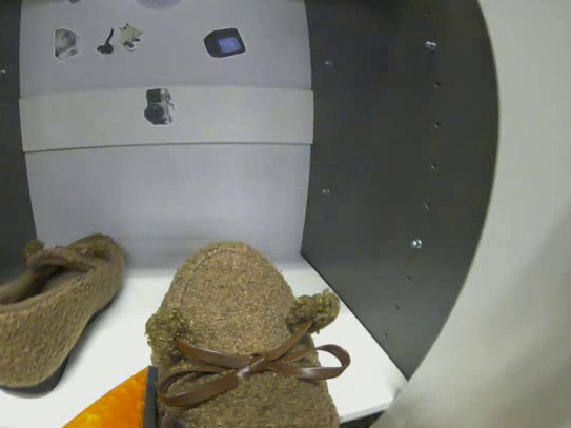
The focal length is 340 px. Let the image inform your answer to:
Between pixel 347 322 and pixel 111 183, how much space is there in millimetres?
301

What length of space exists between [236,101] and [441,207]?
0.856 ft

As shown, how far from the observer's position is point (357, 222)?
1.059 ft

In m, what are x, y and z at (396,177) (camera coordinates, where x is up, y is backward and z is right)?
(0.032, -0.262, 0.090)

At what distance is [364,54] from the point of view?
277 mm

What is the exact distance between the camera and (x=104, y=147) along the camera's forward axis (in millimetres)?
335

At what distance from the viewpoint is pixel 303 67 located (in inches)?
15.29

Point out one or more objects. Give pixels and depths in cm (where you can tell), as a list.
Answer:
- white shelf [110,357]: 21.4 cm
- brown ribbon bow [245,368]
- light back panel [163,183]: 36.9 cm
- cabinet door [542,257]

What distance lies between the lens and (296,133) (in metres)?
0.402

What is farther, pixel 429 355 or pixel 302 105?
pixel 302 105

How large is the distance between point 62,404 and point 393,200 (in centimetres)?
29.1

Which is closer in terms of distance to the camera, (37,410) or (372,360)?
(37,410)

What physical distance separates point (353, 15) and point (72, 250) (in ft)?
1.171

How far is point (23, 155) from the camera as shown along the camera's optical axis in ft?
0.976

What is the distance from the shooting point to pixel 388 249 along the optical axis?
10.80 inches

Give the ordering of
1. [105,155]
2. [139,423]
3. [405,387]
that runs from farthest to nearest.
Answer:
[105,155] → [405,387] → [139,423]

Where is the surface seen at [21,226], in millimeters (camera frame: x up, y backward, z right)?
(-14, -289, -278)

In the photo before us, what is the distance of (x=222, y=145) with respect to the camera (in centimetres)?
37.9
